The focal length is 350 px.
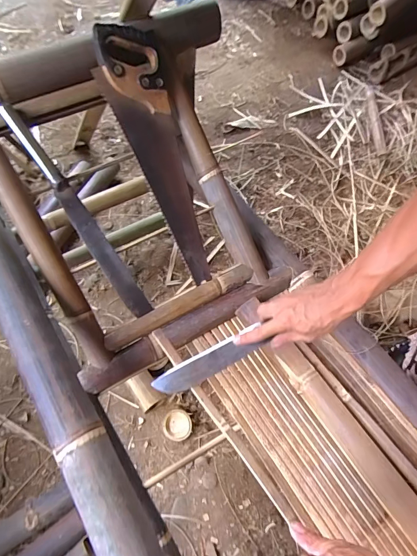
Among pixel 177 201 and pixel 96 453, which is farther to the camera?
pixel 177 201

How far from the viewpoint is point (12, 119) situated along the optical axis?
0.57 m

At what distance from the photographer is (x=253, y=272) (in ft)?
2.46

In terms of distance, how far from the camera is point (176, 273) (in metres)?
1.14

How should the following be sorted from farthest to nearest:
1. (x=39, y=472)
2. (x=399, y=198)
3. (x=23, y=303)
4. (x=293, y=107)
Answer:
(x=293, y=107)
(x=399, y=198)
(x=39, y=472)
(x=23, y=303)

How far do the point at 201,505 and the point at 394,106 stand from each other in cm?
168.9

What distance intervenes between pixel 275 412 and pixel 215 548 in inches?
16.36

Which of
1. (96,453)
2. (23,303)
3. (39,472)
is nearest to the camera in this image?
(96,453)

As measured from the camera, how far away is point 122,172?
4.266 ft

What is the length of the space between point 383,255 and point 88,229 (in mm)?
476

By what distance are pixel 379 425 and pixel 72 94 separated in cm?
78.7

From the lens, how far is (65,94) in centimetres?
62.8

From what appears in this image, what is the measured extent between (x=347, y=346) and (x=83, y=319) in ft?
1.67

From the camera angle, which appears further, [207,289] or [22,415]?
[22,415]

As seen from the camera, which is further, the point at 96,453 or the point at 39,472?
the point at 39,472

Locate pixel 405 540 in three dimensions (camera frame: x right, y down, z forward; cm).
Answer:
(30.8, 41.0, 53.3)

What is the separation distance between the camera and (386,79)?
5.505ft

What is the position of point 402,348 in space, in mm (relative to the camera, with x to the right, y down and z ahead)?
(467, 173, 870)

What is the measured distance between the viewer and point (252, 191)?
1354 mm

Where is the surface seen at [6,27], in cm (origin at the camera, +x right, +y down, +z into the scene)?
(-94.6, -116.1, 169.7)

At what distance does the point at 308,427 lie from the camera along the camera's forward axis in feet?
2.02

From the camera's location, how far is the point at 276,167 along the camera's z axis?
1422mm

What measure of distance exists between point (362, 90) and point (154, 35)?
4.107ft
